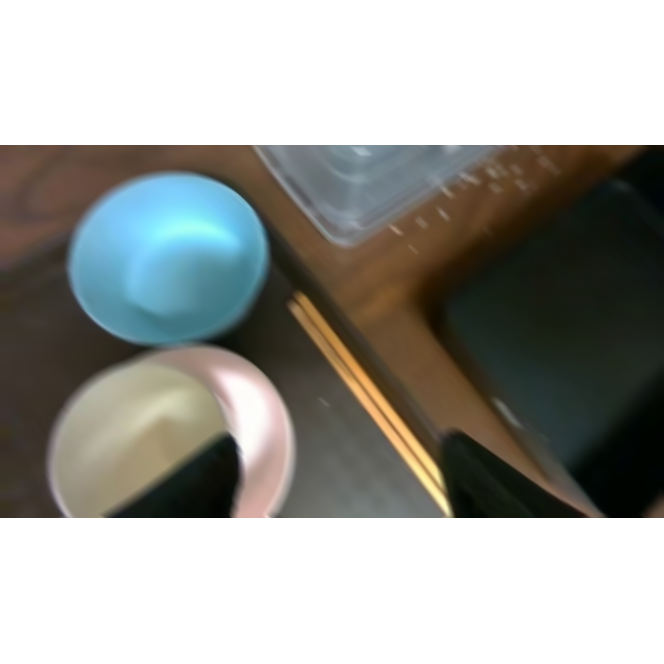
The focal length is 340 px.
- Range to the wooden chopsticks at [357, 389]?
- The wooden chopsticks at [357, 389] sits about 24cm away.
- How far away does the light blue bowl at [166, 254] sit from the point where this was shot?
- About 25cm from the camera.
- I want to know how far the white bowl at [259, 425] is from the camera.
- About 19cm.
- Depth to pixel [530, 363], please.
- Roughly 26cm.
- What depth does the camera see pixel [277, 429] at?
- 19cm, roughly.
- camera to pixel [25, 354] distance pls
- I'd say 23cm.
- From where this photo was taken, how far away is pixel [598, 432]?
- 25cm, roughly.
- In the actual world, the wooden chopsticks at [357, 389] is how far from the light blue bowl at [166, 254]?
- About 18cm apart.
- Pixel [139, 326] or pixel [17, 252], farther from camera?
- Pixel [17, 252] is the farther one.
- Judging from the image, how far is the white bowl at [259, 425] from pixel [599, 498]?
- Looks like 25cm.
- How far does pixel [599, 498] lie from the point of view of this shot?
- Its depth is about 24cm.
